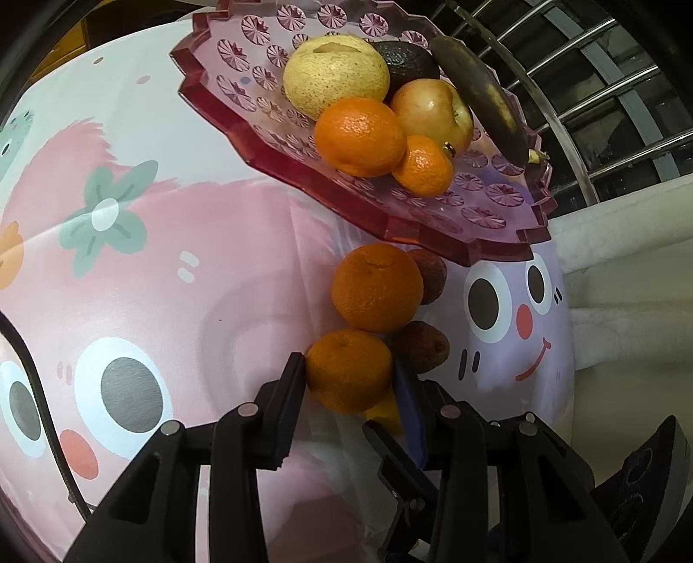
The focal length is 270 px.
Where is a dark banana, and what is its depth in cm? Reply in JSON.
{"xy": [480, 93], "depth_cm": 11.5}
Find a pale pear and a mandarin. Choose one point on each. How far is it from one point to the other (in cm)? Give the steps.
Pale pear: pixel (335, 76), depth: about 10.7 cm
Mandarin: pixel (348, 370), depth: about 10.6 cm
Gap across the image: about 14.7 cm
Depth gap = 10.7 - 10.6 = 0.1 cm
Straight-line distance = sqrt(gap across the image^2 + depth gap^2) = sqrt(14.7^2 + 0.1^2) = 14.7 cm
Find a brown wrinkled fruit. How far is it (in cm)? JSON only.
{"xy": [431, 277], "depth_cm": 14.2}
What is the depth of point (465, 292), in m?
0.185
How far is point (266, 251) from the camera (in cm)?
13.7
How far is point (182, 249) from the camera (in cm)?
12.1
